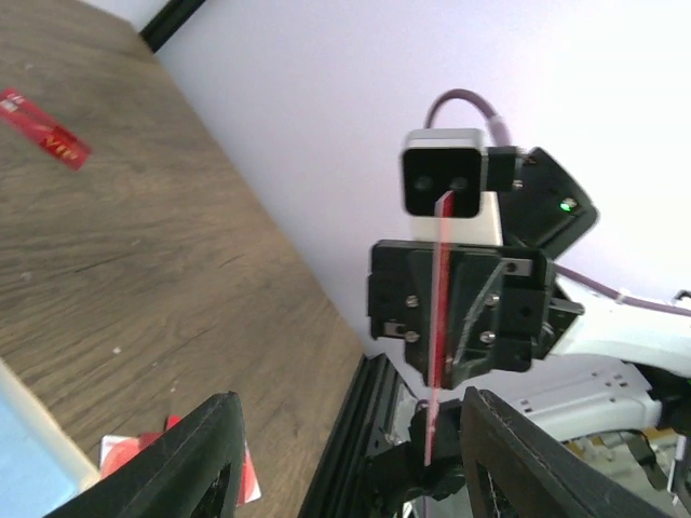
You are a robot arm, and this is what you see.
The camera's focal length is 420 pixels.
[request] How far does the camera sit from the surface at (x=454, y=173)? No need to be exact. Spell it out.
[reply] two hundred fifteen millimetres
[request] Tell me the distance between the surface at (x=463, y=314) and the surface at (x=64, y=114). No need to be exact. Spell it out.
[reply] four hundred eighty millimetres
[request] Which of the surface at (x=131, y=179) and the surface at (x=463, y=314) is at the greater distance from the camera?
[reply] the surface at (x=131, y=179)
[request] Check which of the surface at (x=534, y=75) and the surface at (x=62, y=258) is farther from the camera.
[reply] the surface at (x=534, y=75)
